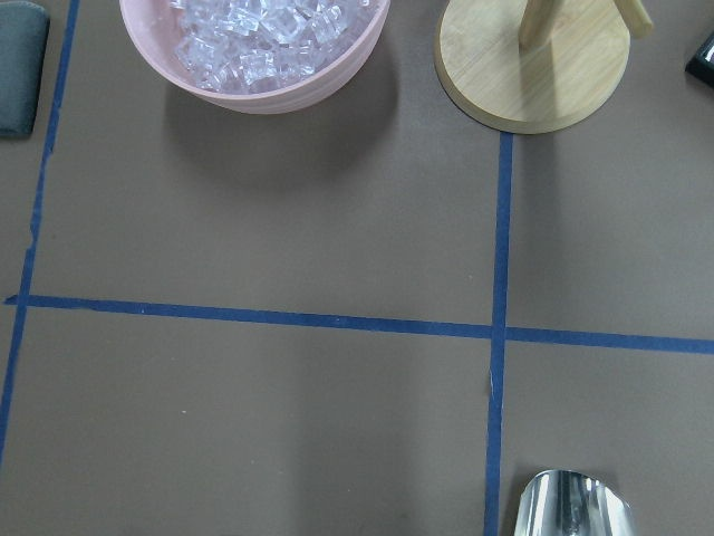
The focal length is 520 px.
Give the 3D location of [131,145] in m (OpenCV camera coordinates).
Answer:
(-0.201, -0.107, 0.457)

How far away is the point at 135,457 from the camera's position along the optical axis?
1.363 ft

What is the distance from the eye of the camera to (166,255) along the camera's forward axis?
0.437m

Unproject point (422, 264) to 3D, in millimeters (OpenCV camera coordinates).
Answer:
(50, -2, 407)

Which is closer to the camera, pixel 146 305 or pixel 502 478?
pixel 502 478

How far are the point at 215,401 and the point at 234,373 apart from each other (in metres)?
0.027

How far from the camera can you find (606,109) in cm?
40.6

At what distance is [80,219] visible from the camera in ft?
1.486

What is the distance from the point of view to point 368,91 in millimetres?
435

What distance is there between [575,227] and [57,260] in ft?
1.421

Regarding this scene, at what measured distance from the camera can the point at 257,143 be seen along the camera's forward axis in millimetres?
441

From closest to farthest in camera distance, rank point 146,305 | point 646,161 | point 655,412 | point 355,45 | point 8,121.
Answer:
point 355,45 < point 655,412 < point 646,161 < point 146,305 < point 8,121

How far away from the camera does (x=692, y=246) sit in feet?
1.255

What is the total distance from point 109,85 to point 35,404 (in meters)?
0.288

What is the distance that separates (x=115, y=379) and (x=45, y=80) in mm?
286

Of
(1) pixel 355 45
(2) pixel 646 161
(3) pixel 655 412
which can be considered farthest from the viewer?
(2) pixel 646 161

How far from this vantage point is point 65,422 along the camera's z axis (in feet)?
1.404

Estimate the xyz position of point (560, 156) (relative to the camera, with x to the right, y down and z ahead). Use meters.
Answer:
(0.159, -0.086, 0.405)

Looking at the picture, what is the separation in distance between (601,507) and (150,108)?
478 mm

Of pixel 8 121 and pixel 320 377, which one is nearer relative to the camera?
pixel 320 377

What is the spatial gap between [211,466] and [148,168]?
0.842ft

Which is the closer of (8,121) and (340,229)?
(340,229)

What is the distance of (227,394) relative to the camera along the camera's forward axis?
1.354 ft
